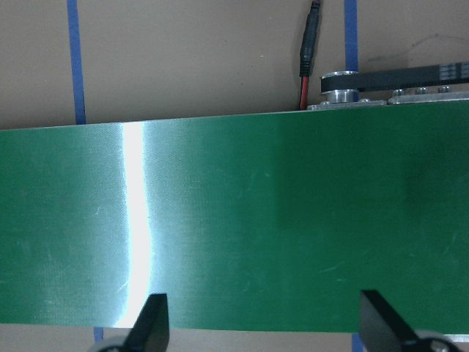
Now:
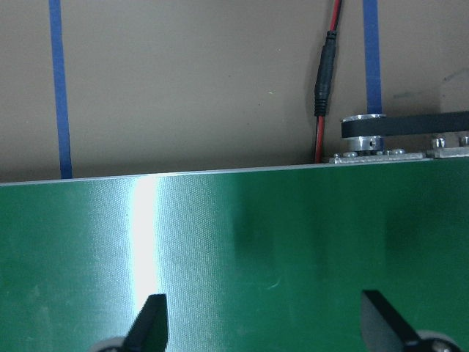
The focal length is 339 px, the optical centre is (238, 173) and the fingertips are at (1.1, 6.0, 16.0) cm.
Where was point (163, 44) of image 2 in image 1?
[169, 12]
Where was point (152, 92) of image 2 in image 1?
[157, 54]
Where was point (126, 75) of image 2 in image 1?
[135, 39]
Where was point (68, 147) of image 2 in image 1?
[83, 104]
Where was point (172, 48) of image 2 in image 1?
[176, 16]
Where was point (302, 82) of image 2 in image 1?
[289, 47]
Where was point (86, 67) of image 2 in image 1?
[99, 32]
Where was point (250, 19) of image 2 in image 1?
out of view
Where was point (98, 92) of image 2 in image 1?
[110, 55]
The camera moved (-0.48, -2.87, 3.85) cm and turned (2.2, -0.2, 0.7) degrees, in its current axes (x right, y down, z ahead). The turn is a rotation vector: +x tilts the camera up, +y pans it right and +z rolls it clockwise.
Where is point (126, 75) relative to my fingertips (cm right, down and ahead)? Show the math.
Same point in image 1: (135, 39)
Lens distortion: small
Without the rotation = (135, 39) rotated by (-2.2, 0.2, -0.7) degrees = (136, 55)
Shift in y = 55 − 75 = -20 px
Pixels from centre = 55 − 173 = -118 px
Depth = (focal length × move down − pixels from centre × move ahead) ÷ shift = (339 × (-2.87) − (-118) × 3.85) ÷ (-20) = (-972.93 − (-454.3)) ÷ (-20) = -518.63 ÷ (-20) = 25.9 cm
Right of the camera = (x − centre x) × depth ÷ focal length = (126 − 238) × 25.9 ÷ 339 = -8.6 cm
Down from the camera = (y − centre y) × depth ÷ focal length = (75 − 173) × 25.9 ÷ 339 = -7.5 cm
Offset = (right, down, depth) − fingertips = (-8.6, -7.5, 25.9) − (1.1, 6.0, 16.0) = (-9.7, -13.5, 9.9) cm
Between the fingers? no
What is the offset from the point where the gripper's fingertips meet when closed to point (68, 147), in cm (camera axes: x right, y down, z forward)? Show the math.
Same point in image 1: (83, 104)
Lens distortion: small
Without the rotation = (83, 104) rotated by (-2.2, 0.2, -0.7) degrees = (85, 119)
Shift in y = 119 − 147 = -28 px
Pixels from centre = 119 − 173 = -54 px
Depth = (focal length × move down − pixels from centre × move ahead) ÷ shift = (339 × (-2.87) − (-54) × 3.85) ÷ (-28) = (-972.93 − (-207.9)) ÷ (-28) = -765.03 ÷ (-28) = 27.3 cm
Right of the camera ≈ -13.8 cm
Down from the camera ≈ -2.2 cm
Offset = (right, down, depth) − fingertips = (-13.8, -2.2, 27.3) − (1.1, 6.0, 16.0) = (-14.9, -8.2, 11.3) cm
Between the fingers? no
